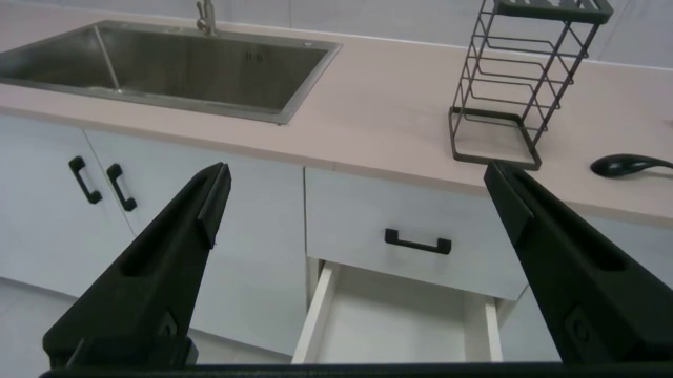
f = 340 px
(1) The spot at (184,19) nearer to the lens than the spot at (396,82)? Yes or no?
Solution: No
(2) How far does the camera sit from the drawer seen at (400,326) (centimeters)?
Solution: 72.8 cm
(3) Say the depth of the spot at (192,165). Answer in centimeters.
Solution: 55.6 cm
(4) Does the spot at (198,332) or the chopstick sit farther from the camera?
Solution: There isn't a chopstick in this view.
